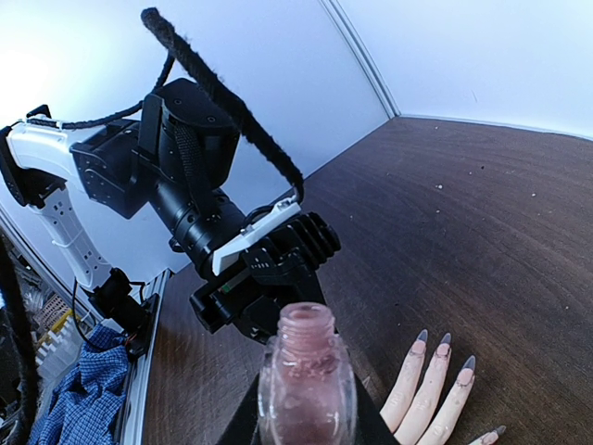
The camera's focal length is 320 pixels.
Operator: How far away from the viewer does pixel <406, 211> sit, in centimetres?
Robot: 40.7 centimeters
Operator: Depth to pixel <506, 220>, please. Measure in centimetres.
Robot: 28.8 centimeters
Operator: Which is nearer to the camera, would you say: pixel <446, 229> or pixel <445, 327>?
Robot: pixel <445, 327>
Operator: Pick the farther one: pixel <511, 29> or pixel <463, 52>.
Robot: pixel <463, 52>
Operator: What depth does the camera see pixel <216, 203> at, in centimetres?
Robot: 22.9 centimeters
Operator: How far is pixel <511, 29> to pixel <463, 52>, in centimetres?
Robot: 12.0 centimeters
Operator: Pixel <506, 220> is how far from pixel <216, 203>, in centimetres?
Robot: 28.9 centimeters
